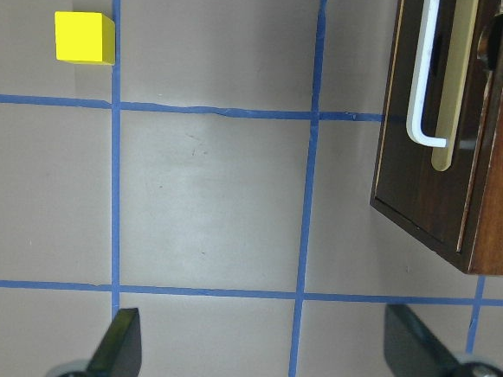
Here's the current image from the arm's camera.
[request] To blur out the part of the drawer located at <439, 126> for privacy, which half of the image can stay sharp, left or right?
[reply] left
[request] From the camera's view, which side of the gripper, right or left, is the same side the block located at <84, 38> is on?
[reply] left
[request] Scanning this image left to right, as in English, would you reach the drawer located at <439, 126> before or after the centre?
[reply] after
[request] Suppose someone pokes the block located at <84, 38> so it slides left in the picture; does it go away from the centre or toward the centre of the frame?
[reply] away from the centre
